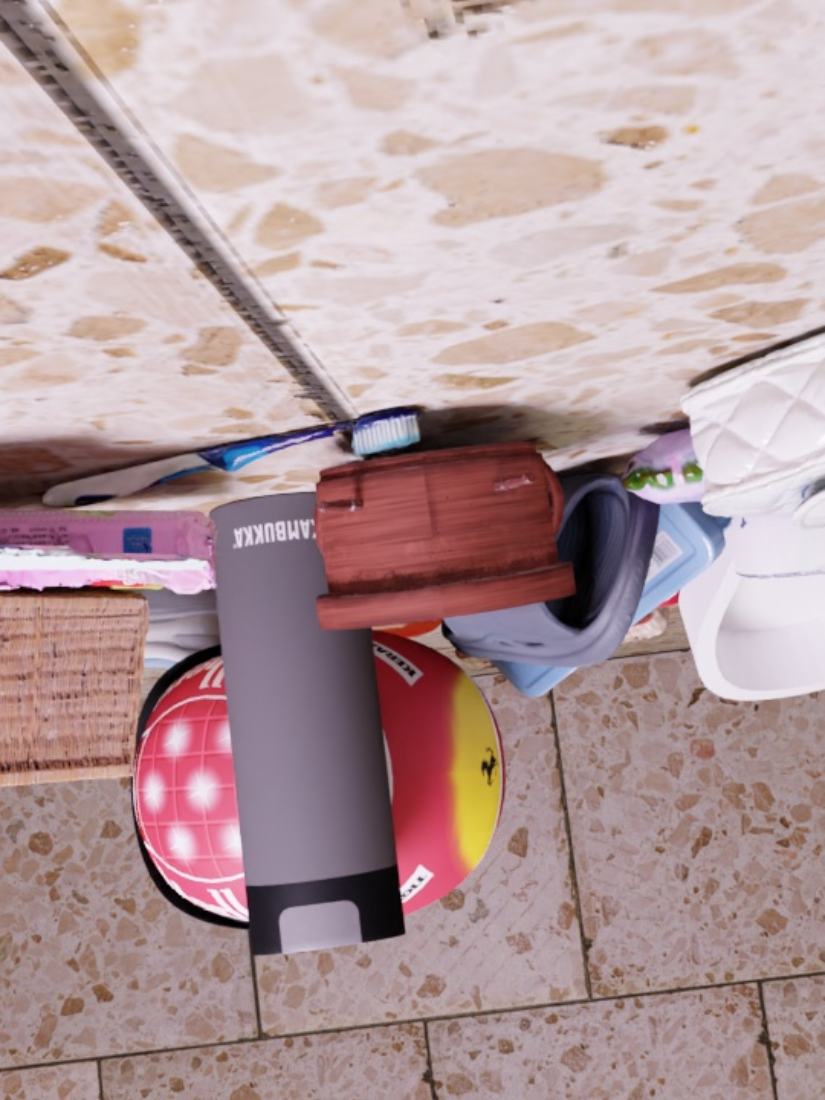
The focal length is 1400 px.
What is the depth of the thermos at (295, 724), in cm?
76.2
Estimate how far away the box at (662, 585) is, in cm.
88.1
